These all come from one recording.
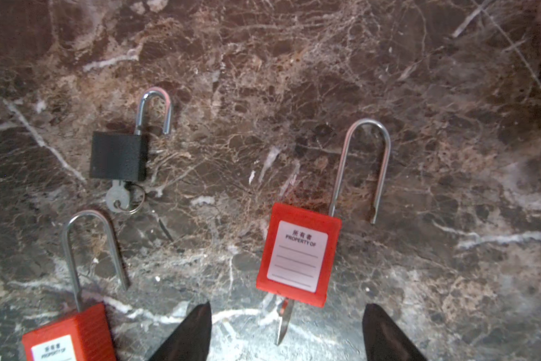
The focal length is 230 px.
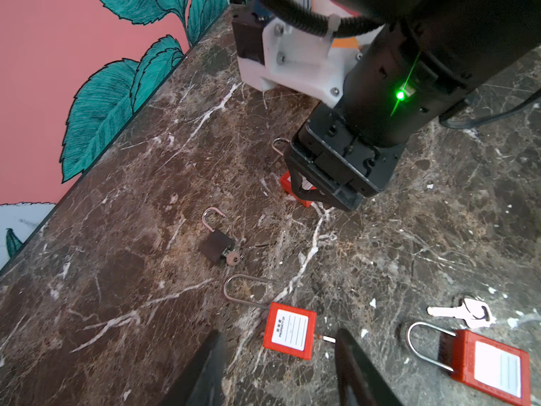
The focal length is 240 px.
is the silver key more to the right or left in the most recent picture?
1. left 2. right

2.

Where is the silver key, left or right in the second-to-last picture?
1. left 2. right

1.

